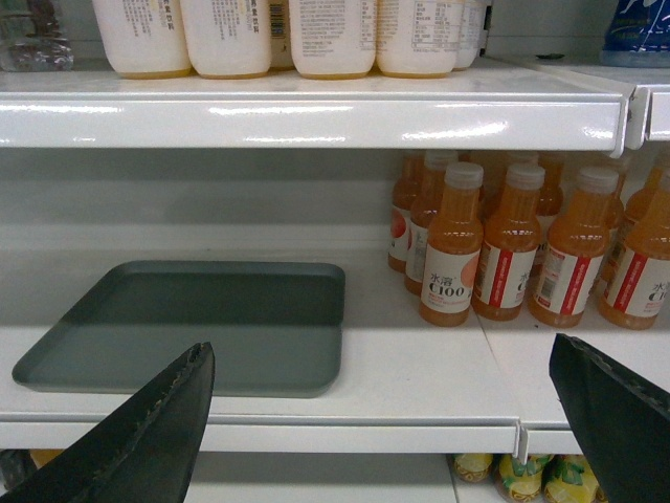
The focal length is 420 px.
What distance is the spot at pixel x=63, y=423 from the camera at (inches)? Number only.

15.8

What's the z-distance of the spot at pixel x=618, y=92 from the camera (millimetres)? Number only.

258

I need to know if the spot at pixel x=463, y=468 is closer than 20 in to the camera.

No.

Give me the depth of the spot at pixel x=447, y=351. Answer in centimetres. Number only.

48.6

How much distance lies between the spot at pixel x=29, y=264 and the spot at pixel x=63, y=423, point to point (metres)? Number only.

0.376

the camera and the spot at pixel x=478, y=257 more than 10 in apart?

Yes.

